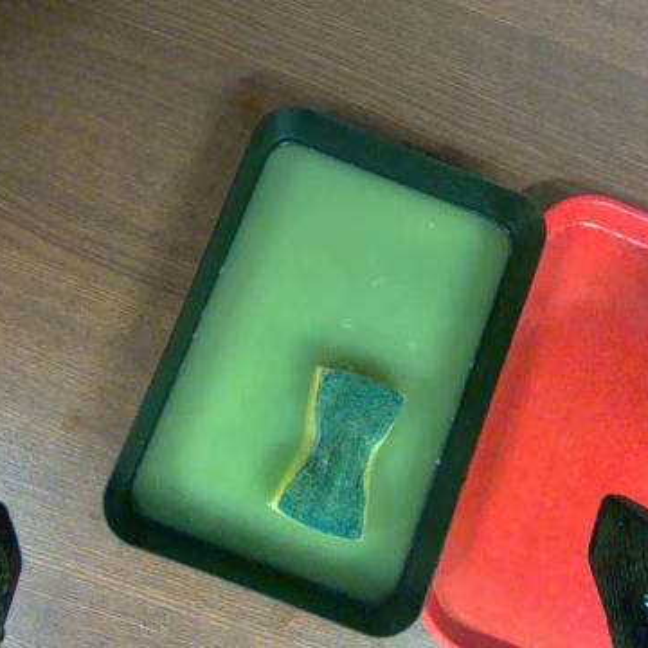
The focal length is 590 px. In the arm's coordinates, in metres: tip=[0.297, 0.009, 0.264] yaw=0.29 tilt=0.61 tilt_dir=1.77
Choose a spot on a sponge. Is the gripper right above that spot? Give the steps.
Sponge: at (353, 404)
Where the gripper would land: (279, 445)
Gap right in the picture ≈ 0.044 m
Gap up in the picture ≈ 0.025 m
Picture right, in the arm's axes = (cos(yaw), sin(yaw)) = (cos(0.29), sin(0.29)) = (0.958, 0.286)
Picture up, in the arm's axes = (-sin(yaw), cos(yaw)) = (-0.286, 0.958)
Move = gap right · picture right + gap up · picture up = 0.044 · (0.958, 0.286) + 0.025 · (-0.286, 0.958) = (0.035, 0.037) m
New position = tip + move = (0.297, 0.009) + (0.035, 0.037) = (0.332, 0.046) m
Distance to move = √(0.035² + 0.037²) = 0.051 m
Lined up (within 0.02 m)? 0.051 ≥ 0.02, so no
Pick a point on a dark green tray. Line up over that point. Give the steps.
Dark green tray: at (294, 125)
Where the gripper would land: (279, 445)
Gap right in the picture ≈ 0.005 m
Gap up in the picture ≈ 0.198 m
Picture right, in the arm's axes = (cos(yaw), sin(yaw)) = (cos(0.29), sin(0.29)) = (0.958, 0.286)
Picture up, in the arm's axes = (-sin(yaw), cos(yaw)) = (-0.286, 0.958)
Move = gap right · picture right + gap up · picture up = 0.005 · (0.958, 0.286) + 0.198 · (-0.286, 0.958) = (-0.052, 0.191) m
New position = tip + move = (0.297, 0.009) + (-0.052, 0.191) = (0.245, 0.200) m
Distance to move = √((-0.052)² + 0.191²) = 0.198 m
Lined up before the move (within 0.02 m)? 0.198 ≥ 0.02, so no
